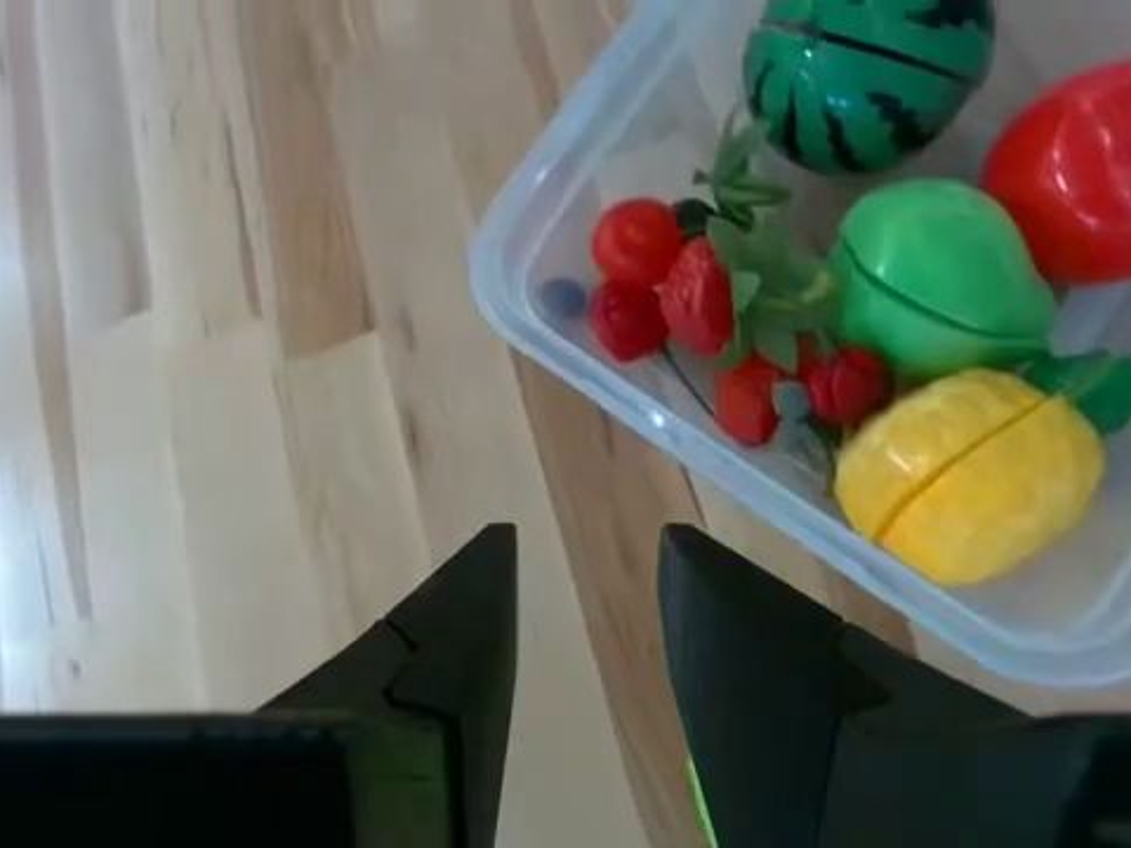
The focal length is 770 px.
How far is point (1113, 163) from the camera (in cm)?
17.5
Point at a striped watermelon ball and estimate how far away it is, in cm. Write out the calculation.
Position in the image: (868, 74)
Edge pixels: (745, 87), (979, 87)
Span in the image = 979 − 745 = 234 px
Physical span ≈ 5.8 cm
Distance from the camera = focal length × physical span / span in the image = 770 × 5.8 / 234 = 19.1 cm
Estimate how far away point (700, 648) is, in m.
0.09
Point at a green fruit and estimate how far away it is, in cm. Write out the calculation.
Position in the image: (938, 281)
Edge pixels: (839, 290), (1030, 260)
Span in the image = √((1030 − 839)² + (290 − 260)²) = 193 px
Physical span ≈ 4.5 cm
Distance from the camera = focal length × physical span / span in the image = 770 × 4.5 / 193 = 18.0 cm
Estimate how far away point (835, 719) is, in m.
0.06
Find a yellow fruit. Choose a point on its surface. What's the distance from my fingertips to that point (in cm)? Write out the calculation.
Where the fingertips would meet: at (602, 564), depth ≈ 11.0 cm
Yellow fruit: at (971, 474), depth ≈ 17.2 cm
Ahead = object depth − fingertip depth = 17.2 − 11.0 = 6.2 cm
Right of the fingertips ≈ 9.0 cm
Down from the fingertips ≈ -0.9 cm
Straight-line distance = √(ahead² + right² + down²) = √(6.2² + 9.0² + (-0.9)²) = 11.0 cm
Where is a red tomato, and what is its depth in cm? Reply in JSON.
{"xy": [1120, 161], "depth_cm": 17.5}
